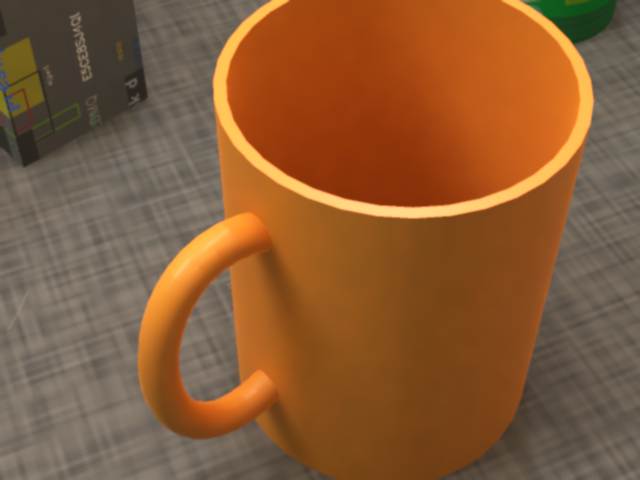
the mug at column 370, row 287 distance from viewpoint = 24.6cm
the surface at column 482, row 291 distance from viewpoint = 25.3cm
the surface at column 266, row 138 distance from viewpoint = 30.4cm
the surface at column 386, row 129 distance from viewpoint = 32.6cm
the surface at column 324, row 383 distance from viewpoint = 28.1cm
the surface at column 99, row 192 distance from viewpoint = 39.2cm
the surface at column 245, row 84 observed depth = 27.9cm
